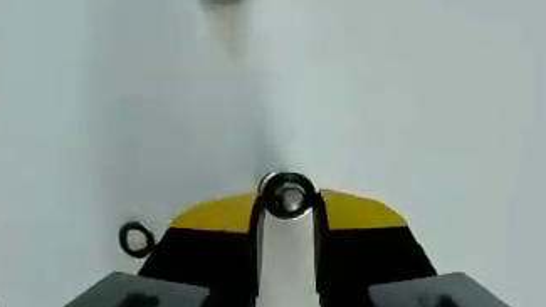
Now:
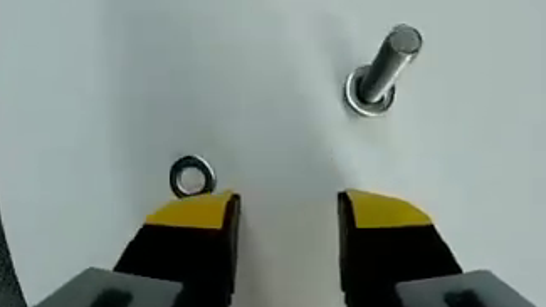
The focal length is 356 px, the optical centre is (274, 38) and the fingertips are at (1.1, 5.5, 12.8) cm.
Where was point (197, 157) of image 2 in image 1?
[142, 223]
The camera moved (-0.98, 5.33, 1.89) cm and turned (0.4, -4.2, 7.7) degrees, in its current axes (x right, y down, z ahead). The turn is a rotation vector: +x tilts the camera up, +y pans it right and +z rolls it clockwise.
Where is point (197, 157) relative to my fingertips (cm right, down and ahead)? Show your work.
In image 1: (142, 223)
Lens distortion: too large to triangulate
Depth by eye: about 13.5 cm
Right of the camera: about -3.1 cm
Down from the camera: about 4.8 cm
From the fingertips = (right, down, depth) - fingertips = (-3.1, 4.8, 13.5) - (1.1, 5.5, 12.8) = (-4.2, -0.7, 0.7) cm
If I closed now, would that point be between the fingertips? maybe
